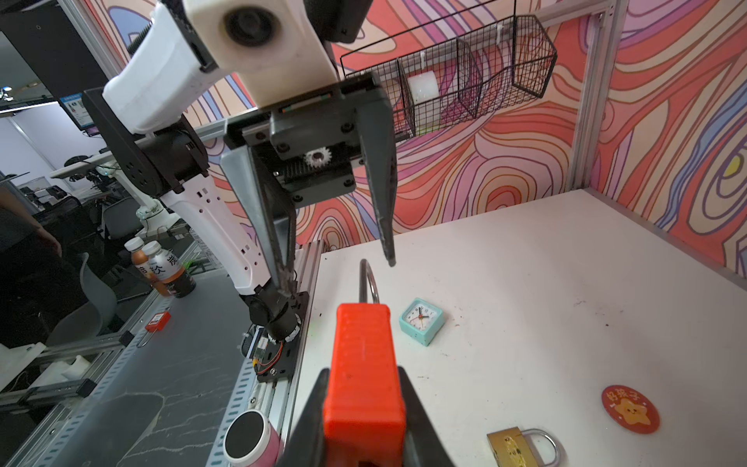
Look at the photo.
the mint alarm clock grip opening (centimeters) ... 6.3
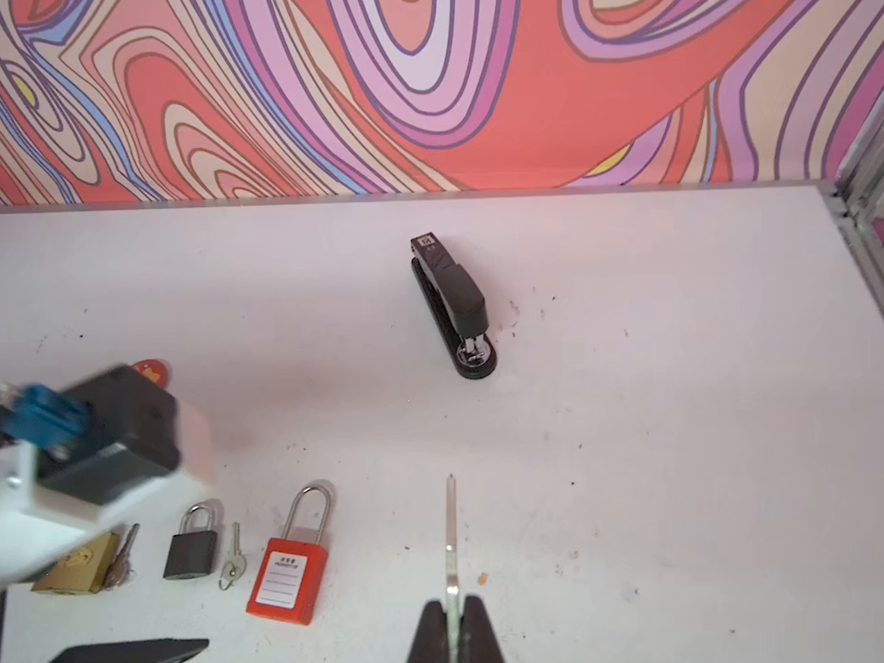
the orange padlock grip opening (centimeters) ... 4.3
